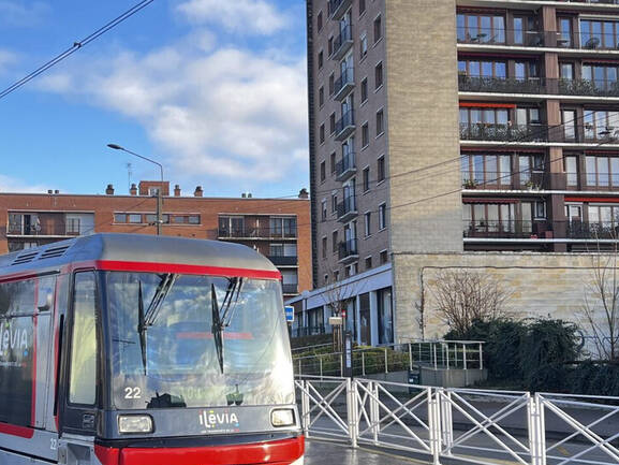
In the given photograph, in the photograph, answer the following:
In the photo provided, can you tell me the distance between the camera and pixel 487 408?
75.3ft

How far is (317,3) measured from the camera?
59.0m

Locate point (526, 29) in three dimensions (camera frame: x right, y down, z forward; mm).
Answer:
(12166, -11386, 48886)

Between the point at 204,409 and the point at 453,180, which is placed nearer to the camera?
the point at 204,409

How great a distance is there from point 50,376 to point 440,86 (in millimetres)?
39912

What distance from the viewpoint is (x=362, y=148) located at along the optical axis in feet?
161

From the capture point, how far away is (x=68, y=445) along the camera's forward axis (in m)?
7.59

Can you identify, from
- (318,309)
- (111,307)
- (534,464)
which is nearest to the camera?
(111,307)

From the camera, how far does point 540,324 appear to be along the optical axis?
26.0 m

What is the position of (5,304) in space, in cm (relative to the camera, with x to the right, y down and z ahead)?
(-336, 79, 912)

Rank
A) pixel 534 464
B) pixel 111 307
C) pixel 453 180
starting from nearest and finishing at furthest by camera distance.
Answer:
1. pixel 111 307
2. pixel 534 464
3. pixel 453 180

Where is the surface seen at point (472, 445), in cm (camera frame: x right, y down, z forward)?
(294, 385, 1523)

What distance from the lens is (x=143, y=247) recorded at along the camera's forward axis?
27.1 ft

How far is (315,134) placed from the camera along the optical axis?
59957mm

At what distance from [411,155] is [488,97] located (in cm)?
582

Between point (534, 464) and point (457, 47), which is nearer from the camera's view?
point (534, 464)

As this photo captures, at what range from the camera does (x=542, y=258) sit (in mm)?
40859

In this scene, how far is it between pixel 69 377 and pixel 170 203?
6258 centimetres

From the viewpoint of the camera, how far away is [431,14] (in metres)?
46.0

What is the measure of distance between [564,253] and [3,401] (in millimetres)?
36478

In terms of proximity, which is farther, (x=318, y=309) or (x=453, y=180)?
(x=318, y=309)

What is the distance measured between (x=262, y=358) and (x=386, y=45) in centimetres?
3857

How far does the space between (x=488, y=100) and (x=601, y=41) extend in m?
8.32
